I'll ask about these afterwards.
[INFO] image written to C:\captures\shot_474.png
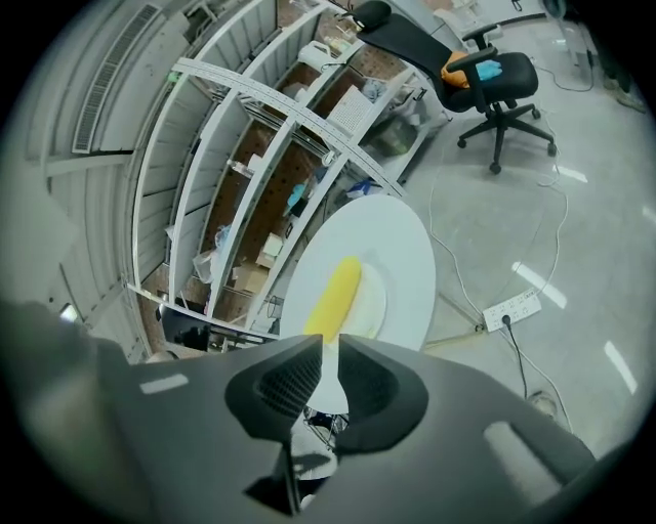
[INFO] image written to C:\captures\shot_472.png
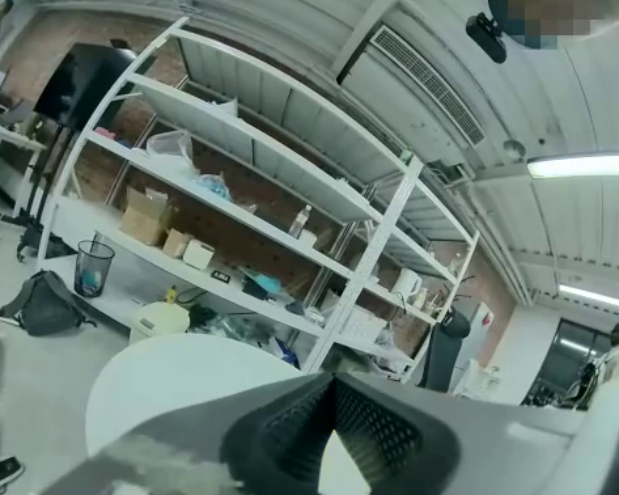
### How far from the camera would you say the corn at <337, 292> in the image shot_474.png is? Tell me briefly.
Depth: 227 mm.

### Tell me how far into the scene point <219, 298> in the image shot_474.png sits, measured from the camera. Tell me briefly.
It's 1837 mm away.

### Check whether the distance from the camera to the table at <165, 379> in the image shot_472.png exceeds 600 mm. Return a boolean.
False

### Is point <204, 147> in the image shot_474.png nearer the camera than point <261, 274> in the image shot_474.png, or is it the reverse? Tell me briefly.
Looks like point <204, 147> in the image shot_474.png.

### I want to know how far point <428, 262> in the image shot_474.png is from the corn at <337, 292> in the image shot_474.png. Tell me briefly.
My estimate is 130 mm.

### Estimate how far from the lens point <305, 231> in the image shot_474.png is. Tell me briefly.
Somewhere near 1639 mm.

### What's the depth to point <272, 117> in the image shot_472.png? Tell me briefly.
Roughly 1466 mm.

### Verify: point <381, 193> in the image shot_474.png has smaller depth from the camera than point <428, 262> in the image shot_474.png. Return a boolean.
False

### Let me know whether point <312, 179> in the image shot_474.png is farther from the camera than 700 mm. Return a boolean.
True

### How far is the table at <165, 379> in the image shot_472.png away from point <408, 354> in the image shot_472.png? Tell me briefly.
Looks like 2607 mm.

